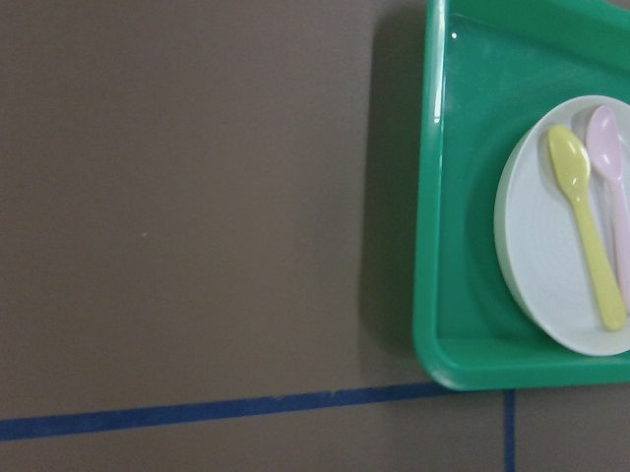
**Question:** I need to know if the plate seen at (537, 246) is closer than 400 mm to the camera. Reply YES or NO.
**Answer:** YES

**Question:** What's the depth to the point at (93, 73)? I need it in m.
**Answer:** approx. 0.226 m

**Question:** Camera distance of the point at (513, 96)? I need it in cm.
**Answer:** approx. 32.2 cm

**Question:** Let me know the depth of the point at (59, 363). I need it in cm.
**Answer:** approx. 22.1 cm

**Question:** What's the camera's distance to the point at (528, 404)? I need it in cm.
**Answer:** approx. 32.4 cm

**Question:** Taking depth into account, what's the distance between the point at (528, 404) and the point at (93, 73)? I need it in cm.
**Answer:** approx. 34.3 cm

